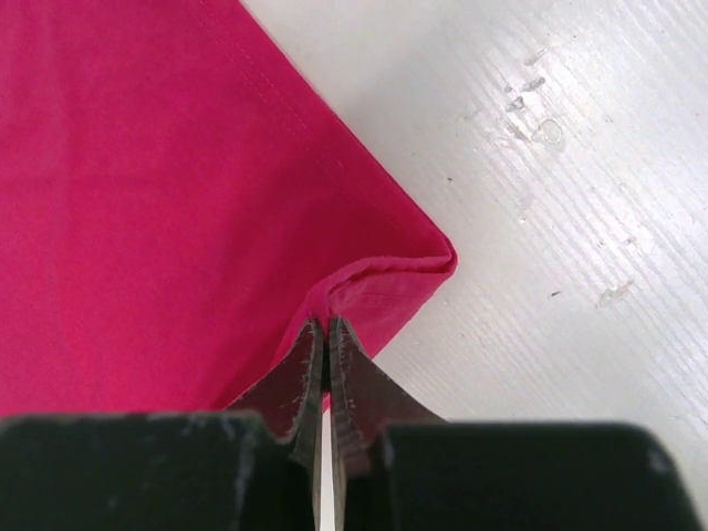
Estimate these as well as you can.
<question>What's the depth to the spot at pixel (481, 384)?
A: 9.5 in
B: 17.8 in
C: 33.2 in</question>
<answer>A</answer>
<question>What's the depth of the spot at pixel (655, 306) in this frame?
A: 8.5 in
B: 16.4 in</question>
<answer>A</answer>
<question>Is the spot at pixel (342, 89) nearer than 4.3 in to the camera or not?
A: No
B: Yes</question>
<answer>A</answer>
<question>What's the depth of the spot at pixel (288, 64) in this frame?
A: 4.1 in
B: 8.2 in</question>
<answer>B</answer>
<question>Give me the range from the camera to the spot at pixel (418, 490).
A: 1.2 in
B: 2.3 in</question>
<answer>A</answer>
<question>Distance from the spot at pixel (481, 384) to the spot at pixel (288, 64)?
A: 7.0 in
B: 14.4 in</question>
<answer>A</answer>
